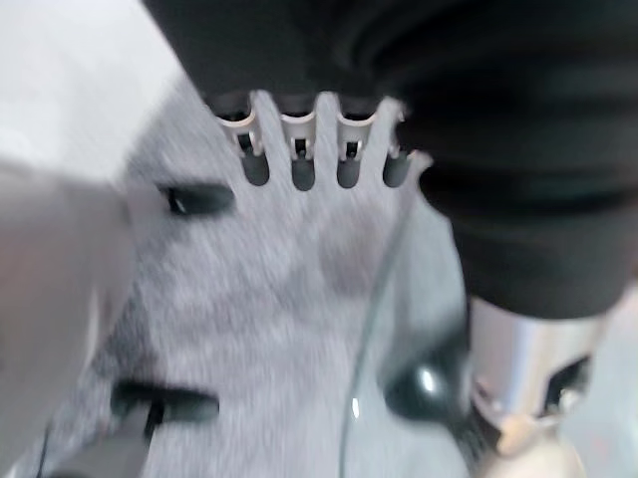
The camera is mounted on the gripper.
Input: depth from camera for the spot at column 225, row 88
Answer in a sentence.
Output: Relative to the camera, the spot at column 225, row 88 sits at a depth of 7.8 cm.
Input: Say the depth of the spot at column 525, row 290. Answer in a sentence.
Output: The camera's distance to the spot at column 525, row 290 comes out to 12.4 cm.
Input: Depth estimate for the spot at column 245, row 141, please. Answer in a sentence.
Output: The spot at column 245, row 141 lies at roughly 12.6 cm from the camera.
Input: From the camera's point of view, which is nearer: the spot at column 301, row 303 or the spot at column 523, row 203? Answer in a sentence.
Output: Of the spot at column 301, row 303 and the spot at column 523, row 203, the one in front from the camera's view is the spot at column 523, row 203.
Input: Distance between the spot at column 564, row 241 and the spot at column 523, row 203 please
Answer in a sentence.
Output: Measured in 3D, the distance from the spot at column 564, row 241 to the spot at column 523, row 203 is 1.9 cm.
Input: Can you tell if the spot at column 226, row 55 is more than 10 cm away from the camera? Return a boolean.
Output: false
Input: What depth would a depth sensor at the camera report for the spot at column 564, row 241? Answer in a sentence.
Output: The distance between the lens and the spot at column 564, row 241 is 8.9 cm.
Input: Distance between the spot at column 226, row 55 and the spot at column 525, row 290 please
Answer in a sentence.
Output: A straight line from the spot at column 226, row 55 to the spot at column 525, row 290 would be 12.8 cm long.
